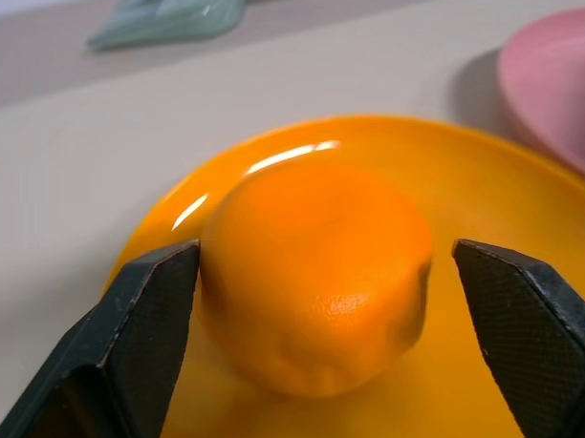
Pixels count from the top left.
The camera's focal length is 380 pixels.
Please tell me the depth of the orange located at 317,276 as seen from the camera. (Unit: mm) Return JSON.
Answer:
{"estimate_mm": 83}
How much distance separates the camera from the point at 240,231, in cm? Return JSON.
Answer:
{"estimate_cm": 9.4}
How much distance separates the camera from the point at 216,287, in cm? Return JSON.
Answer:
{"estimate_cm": 9.4}
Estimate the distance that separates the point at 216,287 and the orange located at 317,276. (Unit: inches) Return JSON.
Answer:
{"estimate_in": 1.1}
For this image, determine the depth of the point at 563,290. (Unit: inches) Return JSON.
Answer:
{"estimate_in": 2.7}
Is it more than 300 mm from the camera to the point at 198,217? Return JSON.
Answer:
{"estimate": false}
